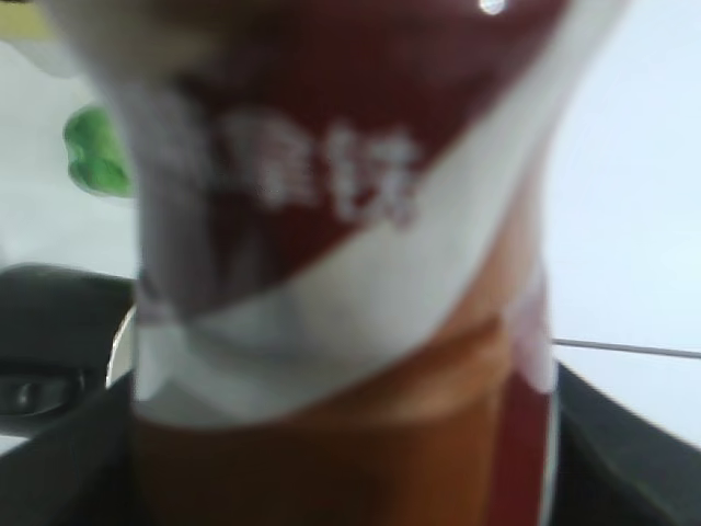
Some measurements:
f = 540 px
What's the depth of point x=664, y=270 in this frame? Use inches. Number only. 12.0
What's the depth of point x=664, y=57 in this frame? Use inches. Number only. 11.4
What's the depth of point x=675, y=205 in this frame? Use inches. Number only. 11.8
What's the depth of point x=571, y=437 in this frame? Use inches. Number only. 2.9
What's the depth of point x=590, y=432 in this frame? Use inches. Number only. 2.9
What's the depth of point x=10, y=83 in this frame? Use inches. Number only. 8.5
